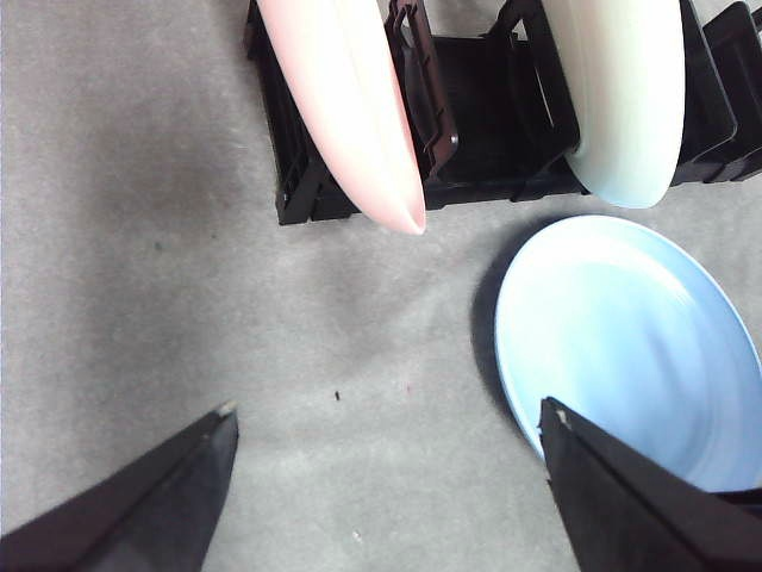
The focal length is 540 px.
Prompt: Give the sideways, vertical and forward/back distances from the fingertips to the pale green plate at (625, 97). Give it in m.
Response: 0.101 m to the right, 0.065 m up, 0.144 m forward

Prompt: How far do I shift left or right to line up with the blue plate at (631, 346)? Give it in m.
Response: 0.166 m to the right

Prompt: How far ahead, along the approach direction, is the rack at (476, 119) from the gripper fingers? Give it in m.
Response: 0.274 m

